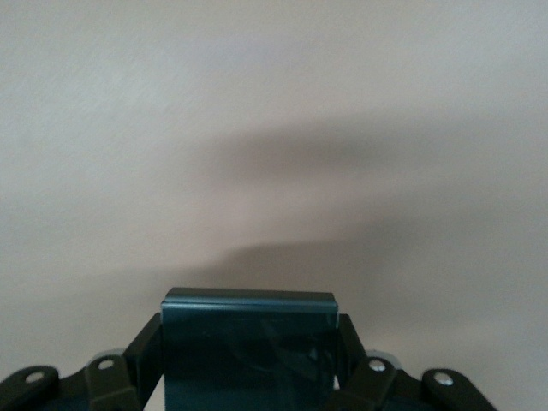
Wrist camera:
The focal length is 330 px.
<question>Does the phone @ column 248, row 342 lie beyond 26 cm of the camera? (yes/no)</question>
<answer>No</answer>
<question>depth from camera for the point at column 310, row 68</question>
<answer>About 19.1 cm</answer>
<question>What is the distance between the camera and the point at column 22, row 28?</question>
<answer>About 17.5 cm</answer>
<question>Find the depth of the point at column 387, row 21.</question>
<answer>About 18.8 cm</answer>
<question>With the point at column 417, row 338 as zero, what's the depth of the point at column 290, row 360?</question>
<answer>About -10.2 cm</answer>
